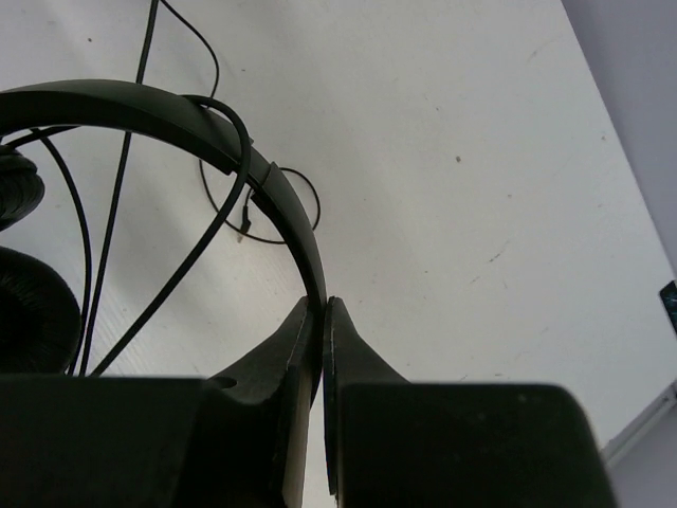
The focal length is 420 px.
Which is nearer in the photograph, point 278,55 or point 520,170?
point 278,55

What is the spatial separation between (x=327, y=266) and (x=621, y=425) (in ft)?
1.39

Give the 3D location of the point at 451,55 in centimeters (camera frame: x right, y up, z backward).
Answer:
(11.8, 21.5, -43.1)

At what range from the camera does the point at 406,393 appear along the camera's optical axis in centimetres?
3.5

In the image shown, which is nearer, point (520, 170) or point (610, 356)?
point (520, 170)

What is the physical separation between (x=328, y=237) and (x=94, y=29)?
0.26 meters

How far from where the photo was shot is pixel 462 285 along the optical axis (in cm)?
43.5

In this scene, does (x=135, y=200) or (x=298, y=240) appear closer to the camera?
(x=298, y=240)

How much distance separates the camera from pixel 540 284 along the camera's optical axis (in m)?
0.47

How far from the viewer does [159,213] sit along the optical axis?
34.6 cm

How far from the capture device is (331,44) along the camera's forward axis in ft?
1.29

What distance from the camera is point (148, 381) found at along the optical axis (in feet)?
0.12

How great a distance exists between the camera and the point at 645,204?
0.52 m

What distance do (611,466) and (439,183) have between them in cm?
42.9

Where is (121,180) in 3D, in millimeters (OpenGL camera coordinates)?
(-178, 65, -336)

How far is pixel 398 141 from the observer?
0.41 m

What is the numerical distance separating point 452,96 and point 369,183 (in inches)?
5.28

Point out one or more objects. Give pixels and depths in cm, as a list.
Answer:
- earcups [26, 307]: 16.5 cm
- thin headband [160, 111]: 10.0 cm
